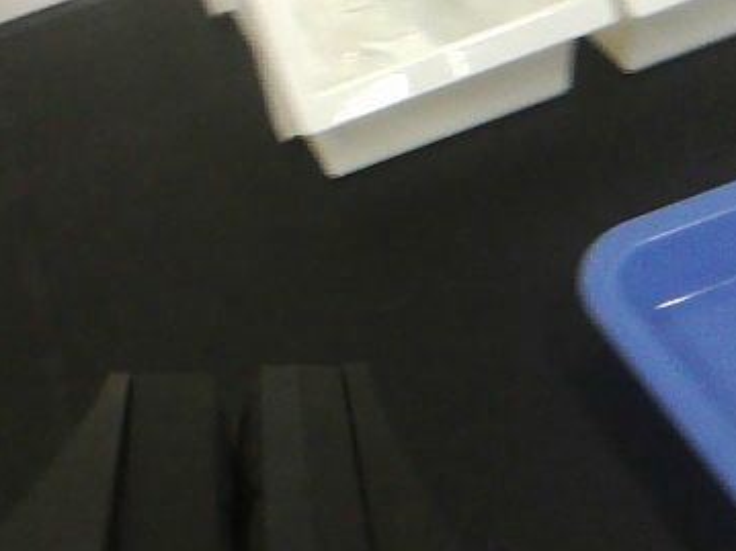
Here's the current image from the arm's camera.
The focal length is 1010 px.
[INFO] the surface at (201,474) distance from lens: 9.7 centimeters.
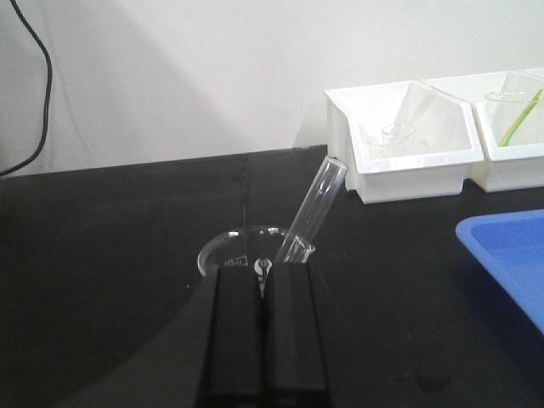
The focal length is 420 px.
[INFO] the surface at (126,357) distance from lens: 34.9 centimeters.
